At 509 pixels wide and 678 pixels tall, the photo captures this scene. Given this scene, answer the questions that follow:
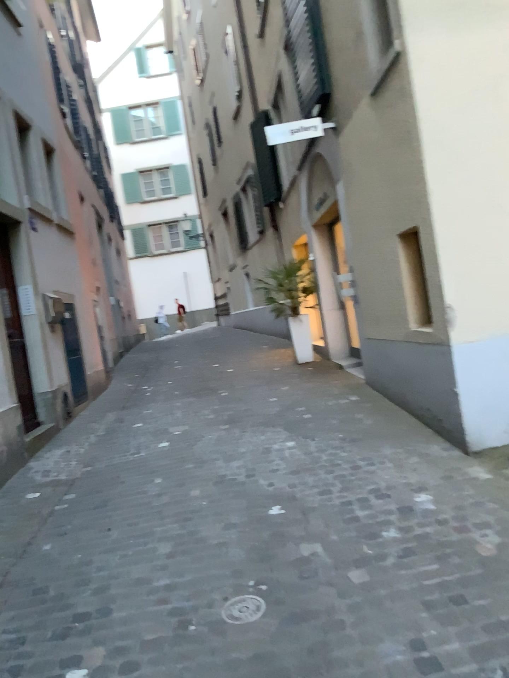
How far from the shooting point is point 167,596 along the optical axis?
8.27 ft

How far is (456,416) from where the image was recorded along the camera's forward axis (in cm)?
364

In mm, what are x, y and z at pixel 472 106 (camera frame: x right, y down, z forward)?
(1421, -1468, 3650)

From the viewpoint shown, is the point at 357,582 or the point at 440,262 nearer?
the point at 357,582

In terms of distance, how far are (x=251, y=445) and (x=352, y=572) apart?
2.12 m

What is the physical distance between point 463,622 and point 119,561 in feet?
5.59

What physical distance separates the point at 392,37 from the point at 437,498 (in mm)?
2992

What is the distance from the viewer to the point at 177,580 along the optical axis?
2.64 m

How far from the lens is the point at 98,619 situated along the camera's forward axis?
2426mm

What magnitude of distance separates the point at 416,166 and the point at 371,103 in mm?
950

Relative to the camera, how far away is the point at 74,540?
10.7ft

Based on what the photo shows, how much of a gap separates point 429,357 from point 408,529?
58.1 inches

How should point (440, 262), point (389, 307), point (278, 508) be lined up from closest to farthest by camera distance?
1. point (278, 508)
2. point (440, 262)
3. point (389, 307)

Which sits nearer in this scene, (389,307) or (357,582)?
(357,582)

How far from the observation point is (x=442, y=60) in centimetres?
363

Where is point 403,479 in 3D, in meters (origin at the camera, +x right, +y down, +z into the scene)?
(0.90, 0.89, 3.38)

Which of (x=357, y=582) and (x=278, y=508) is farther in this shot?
(x=278, y=508)

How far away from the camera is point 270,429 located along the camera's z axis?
492 centimetres

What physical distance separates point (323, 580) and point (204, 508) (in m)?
1.14

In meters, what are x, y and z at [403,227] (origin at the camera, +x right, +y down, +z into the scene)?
(1.08, -0.75, 4.04)

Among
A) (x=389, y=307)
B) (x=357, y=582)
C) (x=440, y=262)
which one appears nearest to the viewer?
(x=357, y=582)

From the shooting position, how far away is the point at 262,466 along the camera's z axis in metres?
4.01

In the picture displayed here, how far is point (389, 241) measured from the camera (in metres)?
4.34
